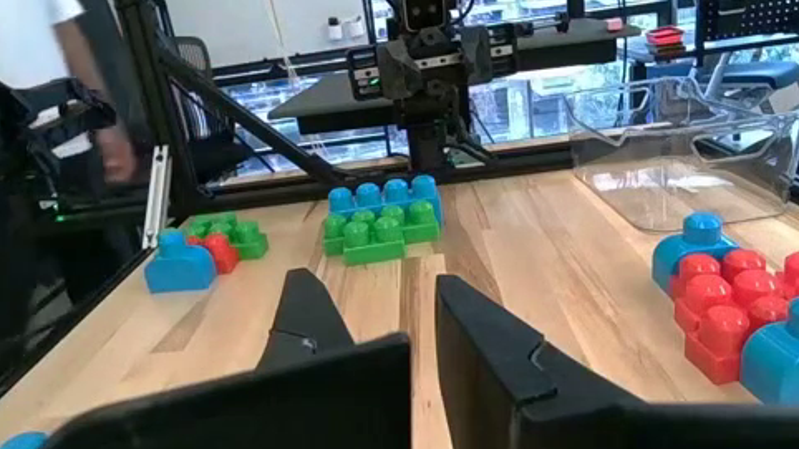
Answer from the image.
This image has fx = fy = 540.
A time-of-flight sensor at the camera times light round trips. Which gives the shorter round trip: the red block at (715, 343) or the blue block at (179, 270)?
The red block.
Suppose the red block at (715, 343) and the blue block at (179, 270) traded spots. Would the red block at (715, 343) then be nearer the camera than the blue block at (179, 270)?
No.
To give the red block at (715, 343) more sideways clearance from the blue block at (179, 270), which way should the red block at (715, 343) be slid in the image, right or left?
Right.
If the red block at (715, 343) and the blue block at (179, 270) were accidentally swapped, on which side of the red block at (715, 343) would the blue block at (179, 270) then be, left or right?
Right.
